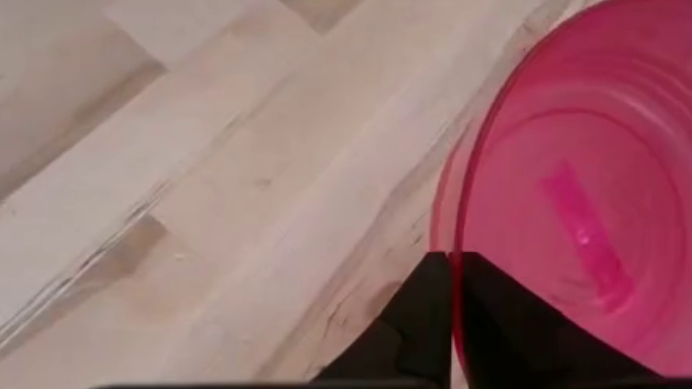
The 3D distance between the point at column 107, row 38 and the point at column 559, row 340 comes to 10.2 inches.
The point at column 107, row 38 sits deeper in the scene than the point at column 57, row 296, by 1.4 inches.
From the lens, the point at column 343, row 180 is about 10.3 inches away.
